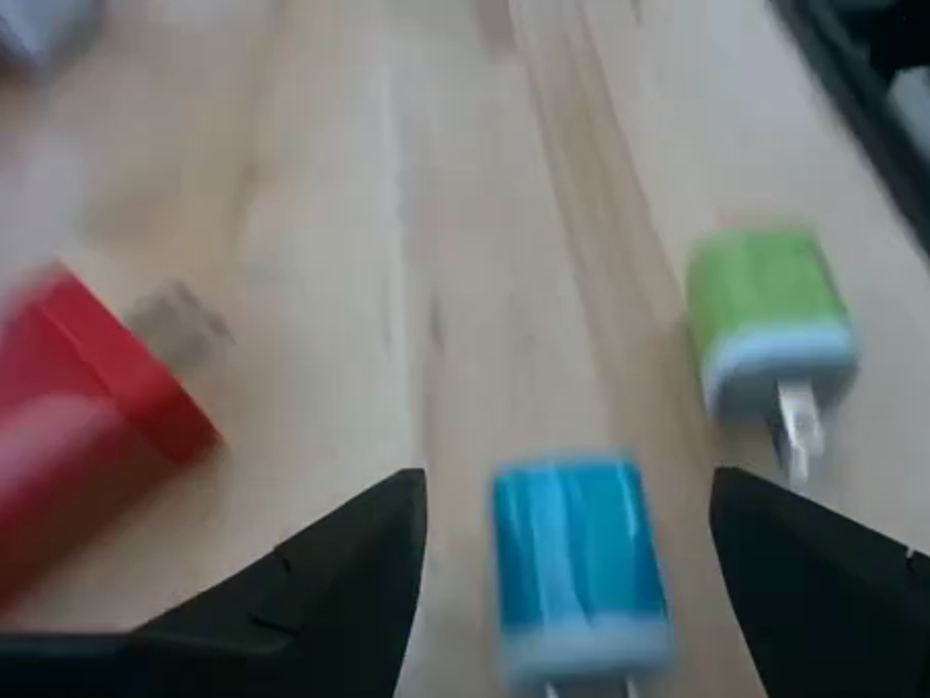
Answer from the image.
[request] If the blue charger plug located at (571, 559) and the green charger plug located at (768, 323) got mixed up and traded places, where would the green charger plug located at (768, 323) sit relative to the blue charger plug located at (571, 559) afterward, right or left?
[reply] left
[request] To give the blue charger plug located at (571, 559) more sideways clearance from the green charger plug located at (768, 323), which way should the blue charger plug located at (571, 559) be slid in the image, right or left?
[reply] left
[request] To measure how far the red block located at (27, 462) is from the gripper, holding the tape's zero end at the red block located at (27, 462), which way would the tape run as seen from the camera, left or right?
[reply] right
